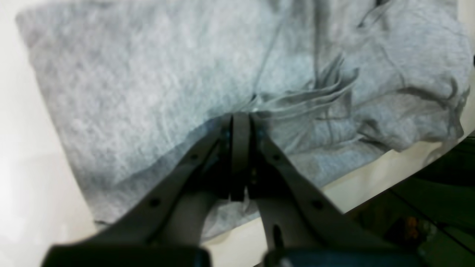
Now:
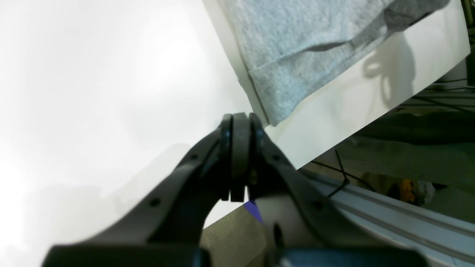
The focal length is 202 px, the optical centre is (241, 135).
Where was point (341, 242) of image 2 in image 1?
on the gripper
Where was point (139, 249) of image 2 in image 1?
on the gripper
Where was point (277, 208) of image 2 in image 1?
on the gripper
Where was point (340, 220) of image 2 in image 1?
on the gripper
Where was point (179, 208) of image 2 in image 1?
on the gripper
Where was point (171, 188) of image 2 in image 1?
on the gripper
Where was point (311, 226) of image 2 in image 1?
on the gripper
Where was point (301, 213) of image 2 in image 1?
on the gripper
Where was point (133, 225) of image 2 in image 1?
on the gripper
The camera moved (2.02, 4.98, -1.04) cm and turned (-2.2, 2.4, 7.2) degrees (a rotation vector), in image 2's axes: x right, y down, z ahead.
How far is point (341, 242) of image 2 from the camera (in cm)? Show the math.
Match in image 1: it moves with the camera, so can't triangulate
Depth ≈ 5.0 cm
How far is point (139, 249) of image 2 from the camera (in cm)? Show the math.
Match in image 1: it moves with the camera, so can't triangulate
Depth ≈ 3.9 cm
